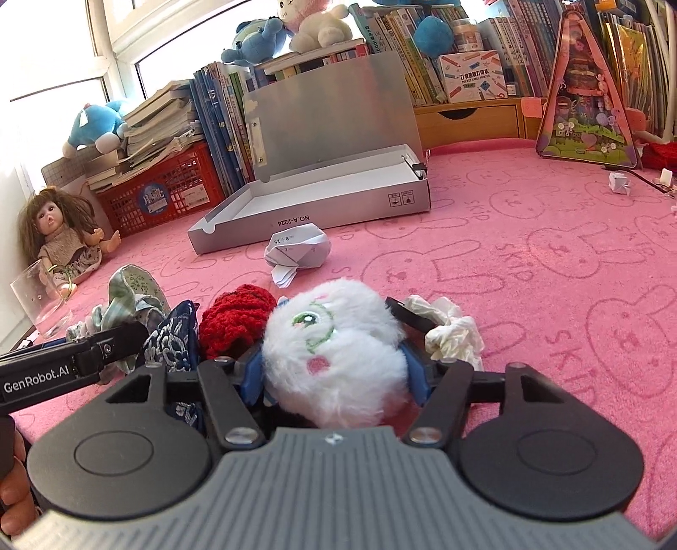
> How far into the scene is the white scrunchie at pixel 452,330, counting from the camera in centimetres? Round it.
13cm
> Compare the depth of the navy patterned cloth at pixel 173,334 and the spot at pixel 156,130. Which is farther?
the spot at pixel 156,130
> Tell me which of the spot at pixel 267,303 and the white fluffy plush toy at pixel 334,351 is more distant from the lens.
the spot at pixel 267,303
